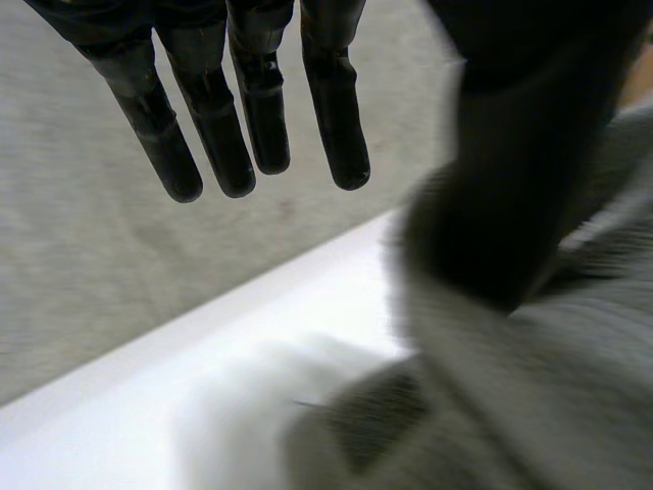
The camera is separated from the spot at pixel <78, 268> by 45.6 cm.
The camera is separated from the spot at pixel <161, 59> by 50.7 cm.
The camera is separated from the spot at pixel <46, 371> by 43.8 cm.
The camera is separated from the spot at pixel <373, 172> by 67.0 cm.
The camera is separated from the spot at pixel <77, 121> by 46.0 cm.
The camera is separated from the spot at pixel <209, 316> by 45.1 cm.
